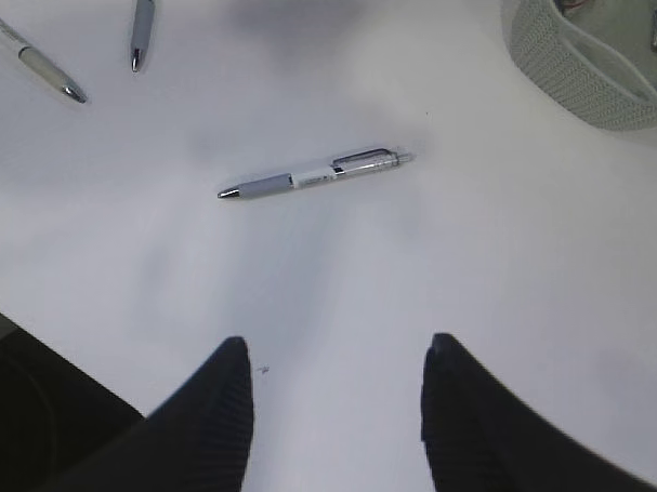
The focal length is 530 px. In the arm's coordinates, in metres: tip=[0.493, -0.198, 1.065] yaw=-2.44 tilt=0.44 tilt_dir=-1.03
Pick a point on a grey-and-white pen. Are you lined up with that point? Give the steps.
Grey-and-white pen: at (315, 173)
Spot straight below the gripper: (300, 277)
Error right in the picture ≈ 0.012 m
Error up in the picture ≈ 0.078 m
Picture right, in the arm's axes = (cos(yaw), sin(yaw)) = (cos(-2.44), sin(-2.44)) = (-0.764, -0.645)
Picture up, in the arm's axes = (-sin(yaw), cos(yaw)) = (0.645, -0.764)
Move = error right * picture right + error up * picture up = 0.012 * (-0.764, -0.645) + 0.078 * (0.645, -0.764) = (0.041, -0.067) m
New position = tip + move = (0.493, -0.198) + (0.041, -0.067) = (0.534, -0.265) m
Length of the move = sqrt(0.041^2 + (-0.067)^2) = 0.079 m
Lined up (within 0.02 m)? 0.079 >= 0.02, so no
